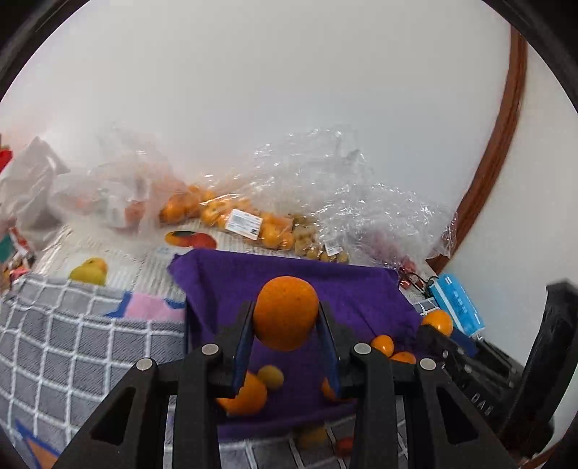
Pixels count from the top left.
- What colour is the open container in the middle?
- It is purple.
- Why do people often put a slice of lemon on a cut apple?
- Lemon juice helps keep the cut apple from turning brown.
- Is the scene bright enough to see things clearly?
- Yes, the scene is brightly lit and most things are easy to see.
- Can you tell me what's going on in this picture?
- A gripper with dark fingers holds a round fruit above an open container on a patterned cloth, with more produce and clear plastic bags around it.
- So how far away from us is point 289,122 in this picture (metres)?
- About 0.356 metres
